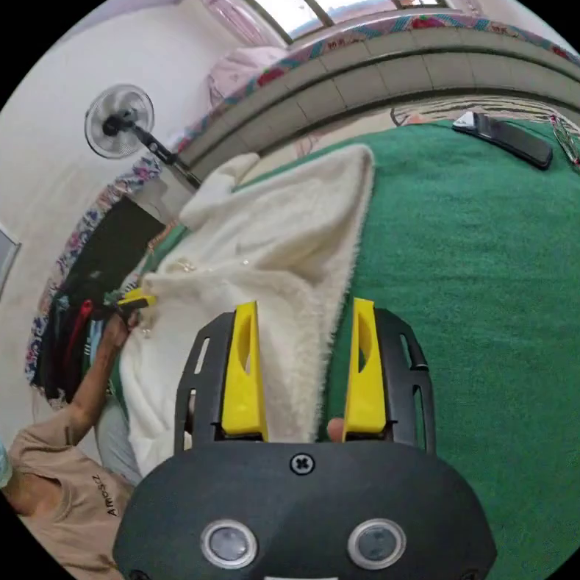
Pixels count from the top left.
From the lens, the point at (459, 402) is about 12 centimeters away.
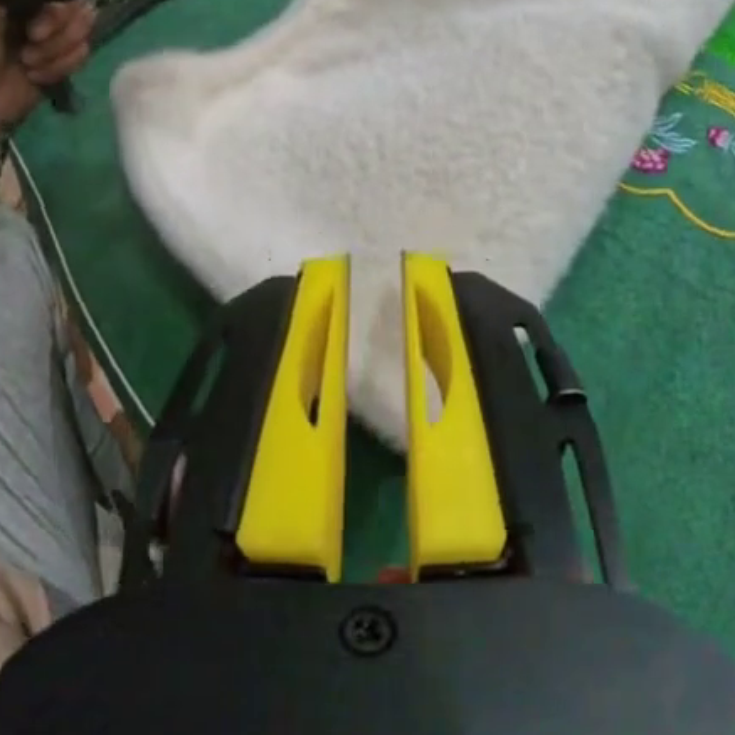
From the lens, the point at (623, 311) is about 20 centimeters away.
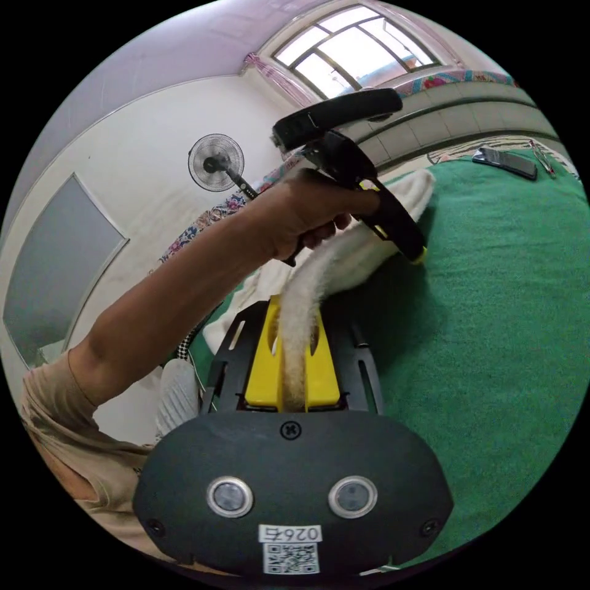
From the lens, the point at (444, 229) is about 22 centimeters away.
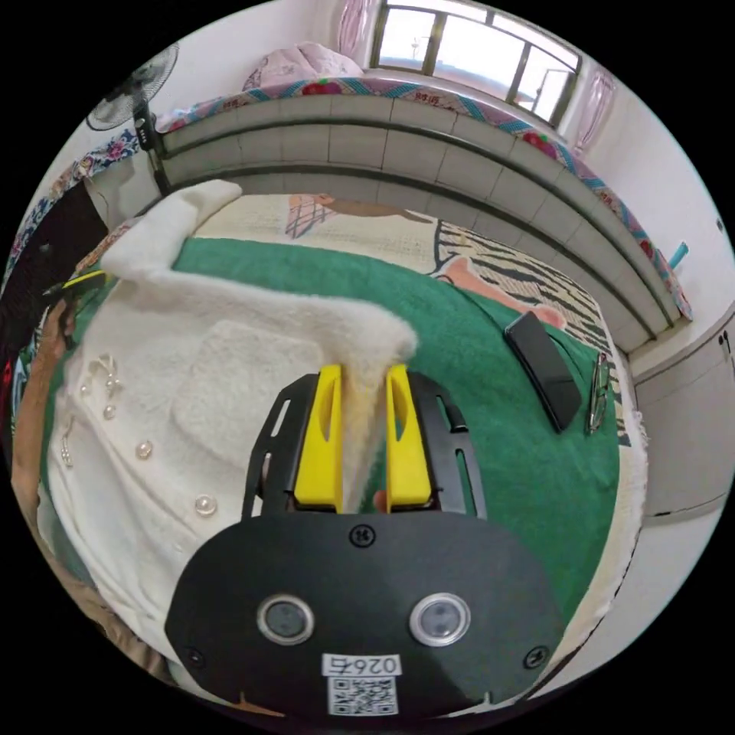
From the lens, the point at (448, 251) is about 38 centimeters away.
